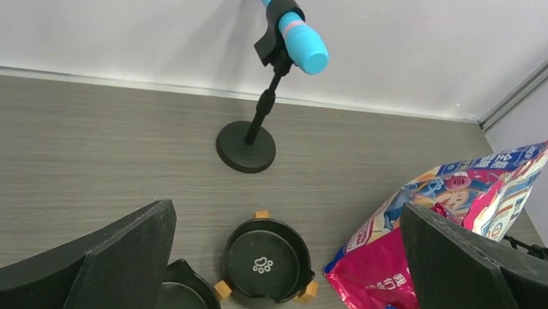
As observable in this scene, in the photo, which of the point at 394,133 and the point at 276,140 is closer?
the point at 276,140

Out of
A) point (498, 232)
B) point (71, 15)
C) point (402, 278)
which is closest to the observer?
point (402, 278)

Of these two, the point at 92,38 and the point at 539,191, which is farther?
the point at 539,191

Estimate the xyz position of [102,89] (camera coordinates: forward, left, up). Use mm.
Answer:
(706, 302, 115)

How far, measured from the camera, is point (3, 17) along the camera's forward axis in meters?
0.616

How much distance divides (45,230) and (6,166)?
11.9 centimetres

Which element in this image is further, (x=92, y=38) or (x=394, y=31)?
(x=394, y=31)

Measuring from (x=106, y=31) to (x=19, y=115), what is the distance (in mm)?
191

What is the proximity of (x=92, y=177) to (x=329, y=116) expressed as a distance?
0.482 metres

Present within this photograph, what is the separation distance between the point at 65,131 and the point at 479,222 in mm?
612

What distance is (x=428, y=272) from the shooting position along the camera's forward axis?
0.382ft

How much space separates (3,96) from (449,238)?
0.727m

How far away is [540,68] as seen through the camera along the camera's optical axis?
900 mm

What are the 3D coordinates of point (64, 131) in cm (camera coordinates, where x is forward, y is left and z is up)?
(63.7, 33.3, 3.7)

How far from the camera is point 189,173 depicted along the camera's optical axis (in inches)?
26.02

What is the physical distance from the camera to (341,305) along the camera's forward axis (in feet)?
1.988

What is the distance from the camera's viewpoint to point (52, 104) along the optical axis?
0.660 metres

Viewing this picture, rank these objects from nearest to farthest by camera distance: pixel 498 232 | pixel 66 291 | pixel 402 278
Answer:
1. pixel 66 291
2. pixel 402 278
3. pixel 498 232

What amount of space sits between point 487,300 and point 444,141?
932 mm

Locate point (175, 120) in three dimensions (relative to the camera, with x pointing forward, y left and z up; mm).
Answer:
(718, 177, 62)

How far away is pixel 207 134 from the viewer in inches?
28.34

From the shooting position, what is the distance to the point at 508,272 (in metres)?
0.075

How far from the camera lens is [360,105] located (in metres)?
0.902
